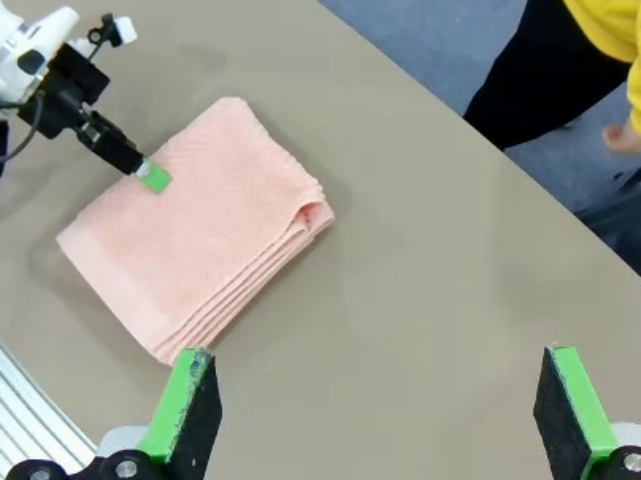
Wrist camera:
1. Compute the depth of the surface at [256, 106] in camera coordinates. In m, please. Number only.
0.696
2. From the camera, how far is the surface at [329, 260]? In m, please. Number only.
0.663
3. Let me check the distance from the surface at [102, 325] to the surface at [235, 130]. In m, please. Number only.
0.276
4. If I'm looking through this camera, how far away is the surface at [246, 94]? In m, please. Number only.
0.700
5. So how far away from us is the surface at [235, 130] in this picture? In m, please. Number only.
0.635
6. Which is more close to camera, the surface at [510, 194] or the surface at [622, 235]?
surface at [510, 194]
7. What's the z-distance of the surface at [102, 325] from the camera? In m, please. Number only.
0.639
